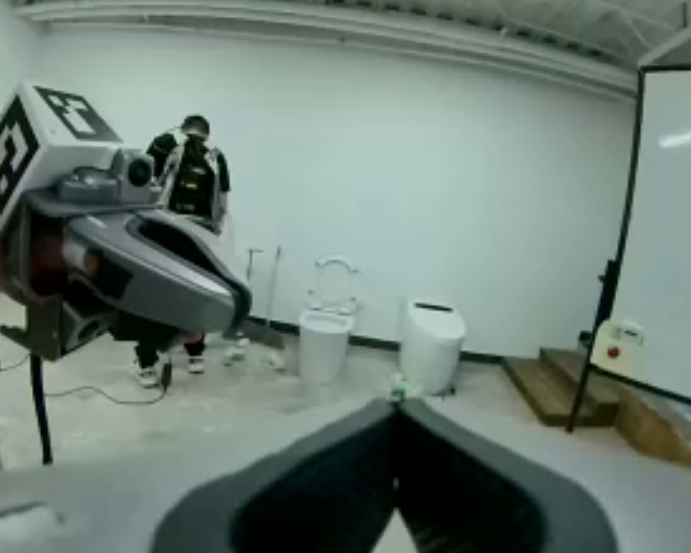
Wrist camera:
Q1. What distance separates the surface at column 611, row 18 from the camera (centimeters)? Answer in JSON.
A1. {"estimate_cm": 198.1}

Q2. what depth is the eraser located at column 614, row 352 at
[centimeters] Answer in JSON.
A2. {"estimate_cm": 82.9}

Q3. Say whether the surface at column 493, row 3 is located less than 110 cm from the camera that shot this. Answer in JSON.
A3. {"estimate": false}

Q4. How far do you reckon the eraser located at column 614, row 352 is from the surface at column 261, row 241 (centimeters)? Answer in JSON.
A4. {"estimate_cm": 272.7}

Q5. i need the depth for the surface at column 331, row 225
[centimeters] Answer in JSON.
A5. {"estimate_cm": 306.2}

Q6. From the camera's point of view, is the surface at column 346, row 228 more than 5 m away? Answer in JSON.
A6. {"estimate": false}

